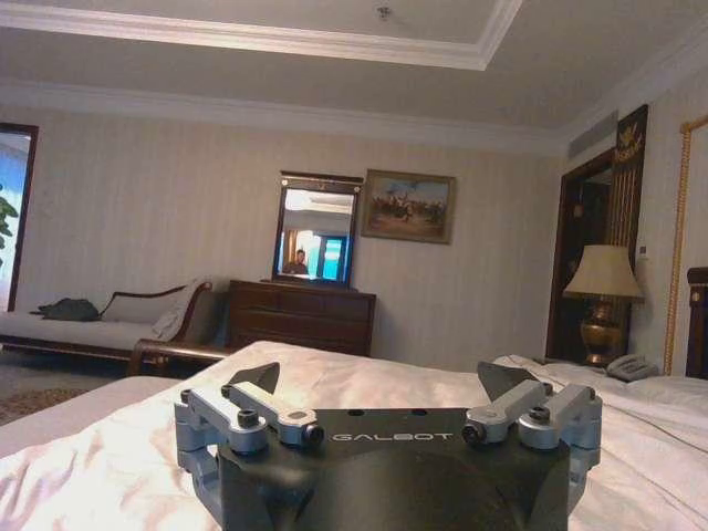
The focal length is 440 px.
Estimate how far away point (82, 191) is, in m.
3.952
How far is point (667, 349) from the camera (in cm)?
226.6
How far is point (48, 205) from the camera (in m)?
3.950
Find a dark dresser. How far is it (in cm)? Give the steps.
Pixel: (318, 318)
Opposite edges: (229, 313), (373, 322)
Apparent size = sqrt((373 - 229)^2 + (322 - 313)^2) = 144 px
Real size ≈ 112.5 cm
Distance from the camera = focal length * real size / apparent size = 440 * 112.5 / 144 = 343.8 cm
